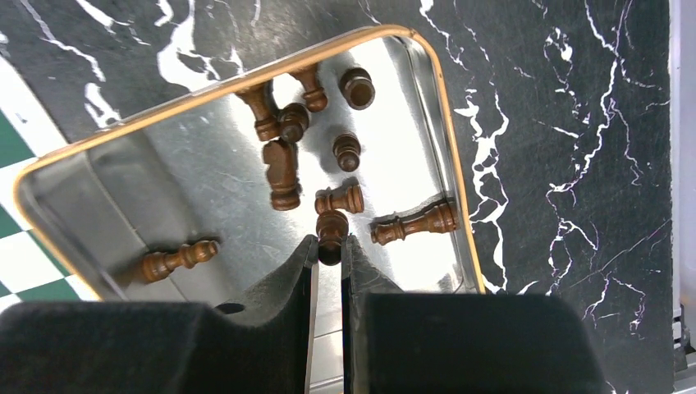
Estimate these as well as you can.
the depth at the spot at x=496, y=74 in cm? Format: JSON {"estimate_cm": 18.9}
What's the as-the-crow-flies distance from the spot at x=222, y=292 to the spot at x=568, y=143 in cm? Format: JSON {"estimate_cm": 23.6}
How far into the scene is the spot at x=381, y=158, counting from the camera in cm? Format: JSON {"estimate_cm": 20.2}
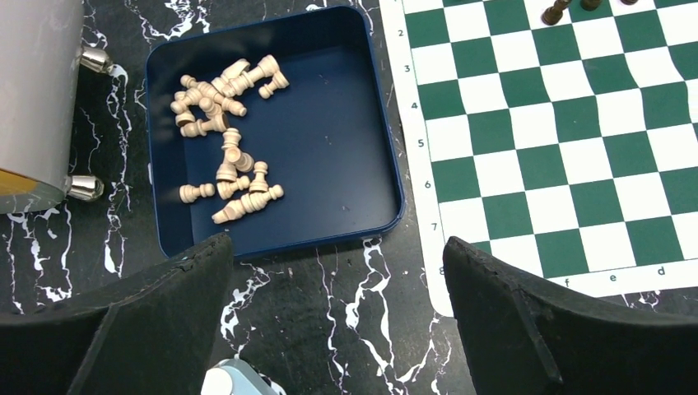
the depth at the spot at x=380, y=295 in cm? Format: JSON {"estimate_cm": 29.8}
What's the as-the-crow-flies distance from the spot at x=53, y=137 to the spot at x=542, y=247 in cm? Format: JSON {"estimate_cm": 38.4}
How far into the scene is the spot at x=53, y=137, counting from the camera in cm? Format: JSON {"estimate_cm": 25.3}
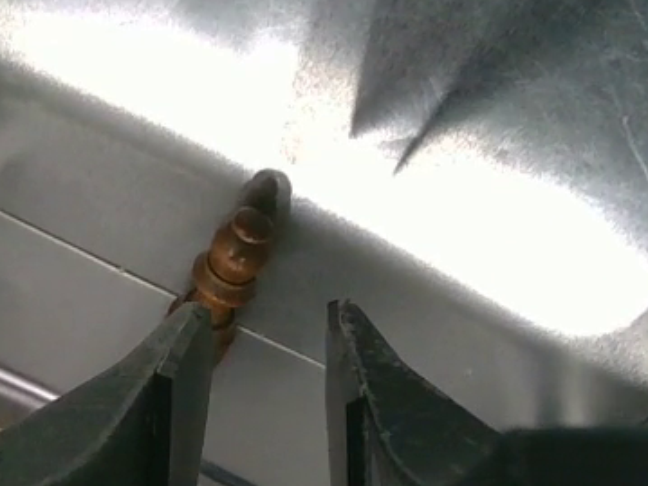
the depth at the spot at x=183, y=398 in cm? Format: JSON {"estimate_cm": 13.4}
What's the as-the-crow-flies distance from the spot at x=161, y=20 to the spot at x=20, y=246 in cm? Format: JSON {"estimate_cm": 7.5}
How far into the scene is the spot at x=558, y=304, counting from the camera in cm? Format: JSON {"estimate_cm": 16.3}
